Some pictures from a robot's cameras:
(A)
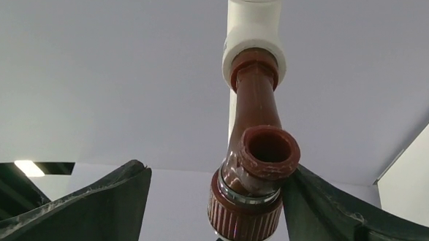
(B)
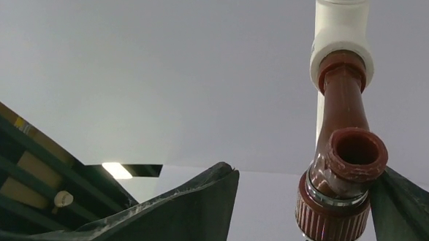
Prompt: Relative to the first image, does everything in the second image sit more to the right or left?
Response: Right

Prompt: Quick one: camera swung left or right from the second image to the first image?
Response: Right

